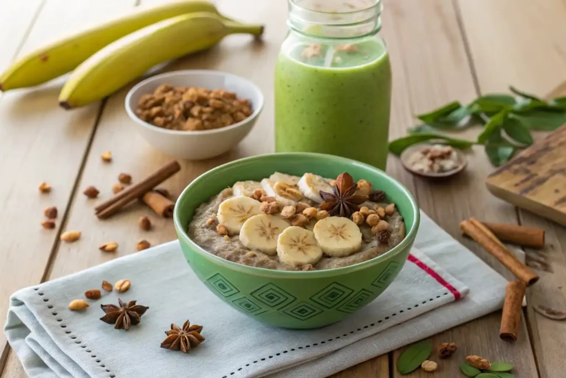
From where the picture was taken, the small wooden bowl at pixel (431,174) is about 79.1 cm away.
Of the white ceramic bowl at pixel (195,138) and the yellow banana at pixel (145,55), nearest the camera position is the white ceramic bowl.
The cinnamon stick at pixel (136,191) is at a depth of 77.1 cm.
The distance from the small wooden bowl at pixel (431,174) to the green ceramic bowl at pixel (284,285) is 22.0 cm.
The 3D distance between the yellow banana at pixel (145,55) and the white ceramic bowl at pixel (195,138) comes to 15.9 cm.
